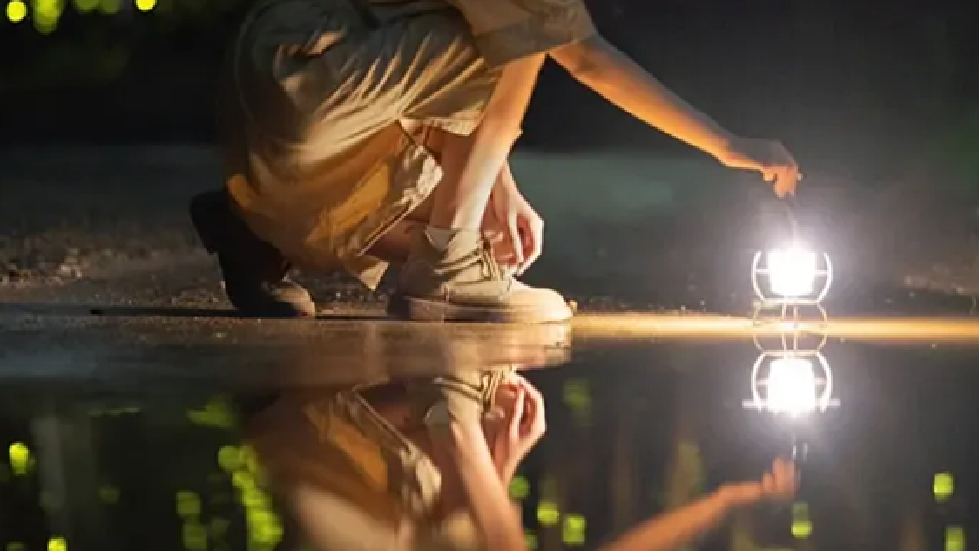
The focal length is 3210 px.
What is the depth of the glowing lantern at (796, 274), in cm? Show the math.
Opposite edges: (750, 274), (833, 274)
True span ≈ 20.0 cm
Span in the image = 833 - 750 = 83 px
Distance = focal length × true span / span in the image = 3210 × 20.0 / 83 = 773.5 cm
